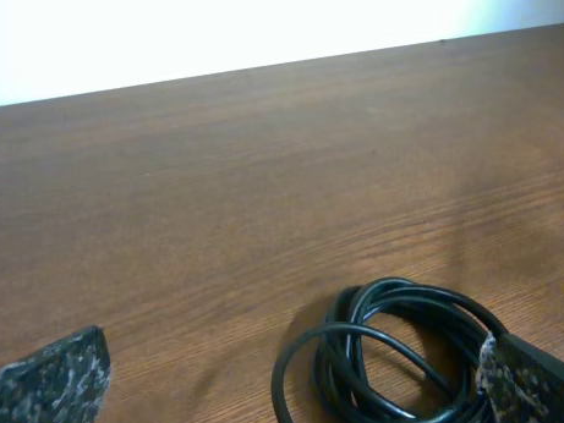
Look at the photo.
Which is farther away in this picture, the spot at x=455, y=114 or the spot at x=212, y=286?
Options: the spot at x=212, y=286 | the spot at x=455, y=114
Answer:
the spot at x=455, y=114
From where the camera sits, does the spot at x=85, y=48 lie nearer than the spot at x=563, y=62?
Options: Yes | No
Answer:
Yes
the depth at the spot at x=255, y=131?
Options: 10.5 in | 18.1 in
Answer:
18.1 in
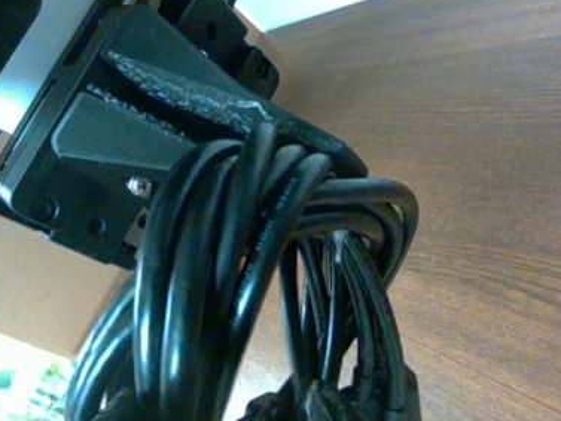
Which is farther away in this picture, the spot at x=347, y=174 or the spot at x=2, y=396?
Options: the spot at x=2, y=396 | the spot at x=347, y=174
Answer:
the spot at x=2, y=396
From where the camera sits, does the spot at x=307, y=21 lie nearer than the spot at x=482, y=26?
Options: Yes | No
Answer:
No
the depth at the spot at x=453, y=100?
Options: 15.3 in | 22.5 in
Answer:
22.5 in
